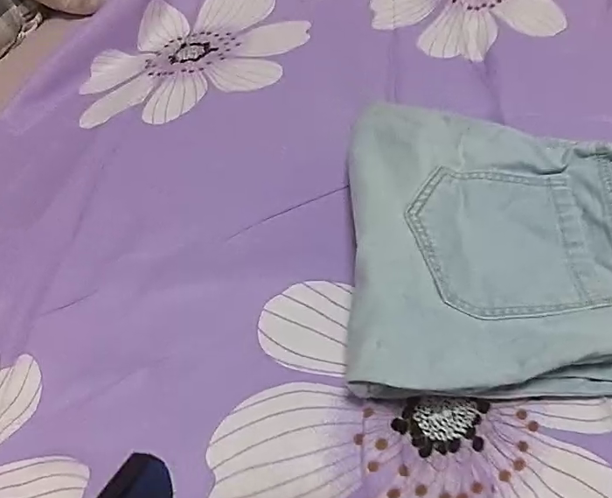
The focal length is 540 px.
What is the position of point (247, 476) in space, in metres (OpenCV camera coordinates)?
(-0.031, 0.109, 0.243)

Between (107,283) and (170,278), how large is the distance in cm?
4.6

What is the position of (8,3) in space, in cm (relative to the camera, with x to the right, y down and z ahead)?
(-45.8, -36.9, 65.1)

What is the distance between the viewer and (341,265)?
0.329 meters

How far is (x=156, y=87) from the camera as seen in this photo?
50.8 cm

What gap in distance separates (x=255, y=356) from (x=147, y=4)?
47.8 cm

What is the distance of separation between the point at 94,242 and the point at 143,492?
0.300m

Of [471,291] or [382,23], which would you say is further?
[382,23]

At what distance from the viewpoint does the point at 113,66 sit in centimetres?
55.7

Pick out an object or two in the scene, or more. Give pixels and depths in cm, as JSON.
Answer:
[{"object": "purple flowered sheet", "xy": [121, 260], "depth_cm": 35.4}, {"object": "pants", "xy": [524, 260], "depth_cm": 28.4}]

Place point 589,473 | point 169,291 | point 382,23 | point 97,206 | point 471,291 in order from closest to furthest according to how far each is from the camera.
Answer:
point 589,473, point 471,291, point 169,291, point 97,206, point 382,23

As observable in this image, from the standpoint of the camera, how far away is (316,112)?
1.477 ft

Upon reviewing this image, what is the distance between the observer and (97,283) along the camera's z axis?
341mm

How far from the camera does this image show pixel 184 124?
459mm

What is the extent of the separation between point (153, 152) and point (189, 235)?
11.4cm

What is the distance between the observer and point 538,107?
0.429 m

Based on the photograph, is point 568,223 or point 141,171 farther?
point 141,171

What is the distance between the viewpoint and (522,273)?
0.279m
